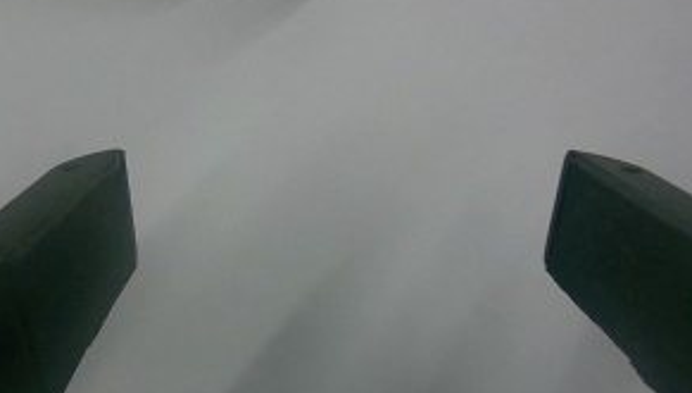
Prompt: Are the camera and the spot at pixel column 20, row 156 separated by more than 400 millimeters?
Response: no

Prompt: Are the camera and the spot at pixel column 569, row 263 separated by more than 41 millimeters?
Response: yes

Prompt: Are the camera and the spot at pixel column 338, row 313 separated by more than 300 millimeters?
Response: no

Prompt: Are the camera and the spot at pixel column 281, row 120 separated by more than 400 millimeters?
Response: no

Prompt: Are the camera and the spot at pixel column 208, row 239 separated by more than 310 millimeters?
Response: no

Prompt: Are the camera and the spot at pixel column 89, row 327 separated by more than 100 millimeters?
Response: no

